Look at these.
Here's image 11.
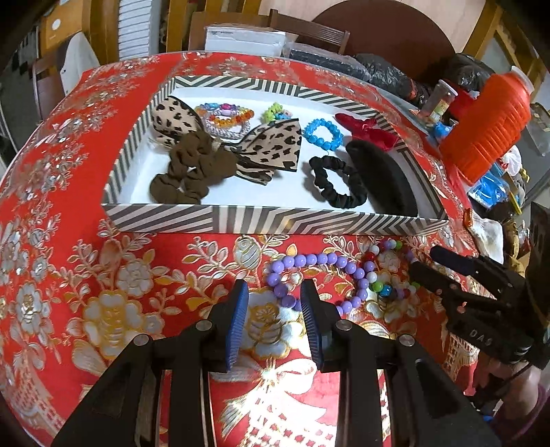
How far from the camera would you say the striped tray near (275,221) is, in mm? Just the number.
141
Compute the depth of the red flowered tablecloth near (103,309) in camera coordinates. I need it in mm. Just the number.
103
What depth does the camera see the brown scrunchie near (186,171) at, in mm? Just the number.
139
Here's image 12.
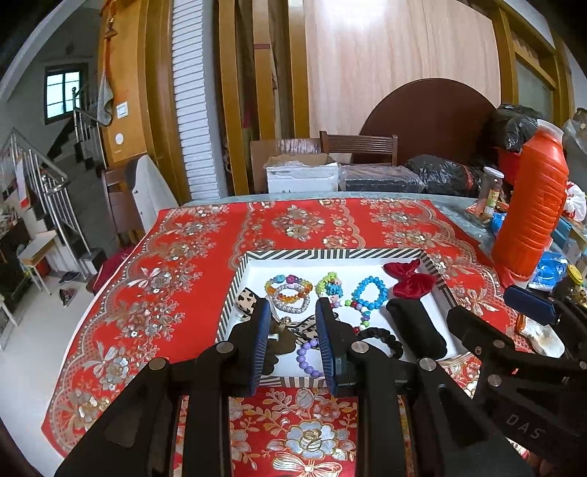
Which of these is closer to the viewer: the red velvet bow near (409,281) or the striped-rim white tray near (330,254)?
red velvet bow
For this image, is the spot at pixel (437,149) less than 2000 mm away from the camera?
yes
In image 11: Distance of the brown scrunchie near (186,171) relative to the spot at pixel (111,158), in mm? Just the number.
119
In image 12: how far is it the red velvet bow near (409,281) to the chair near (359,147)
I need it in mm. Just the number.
834
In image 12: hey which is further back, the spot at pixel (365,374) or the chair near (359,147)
chair near (359,147)
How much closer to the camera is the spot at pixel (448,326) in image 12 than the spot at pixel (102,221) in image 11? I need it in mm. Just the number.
20
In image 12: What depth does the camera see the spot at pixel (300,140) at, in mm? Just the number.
1015
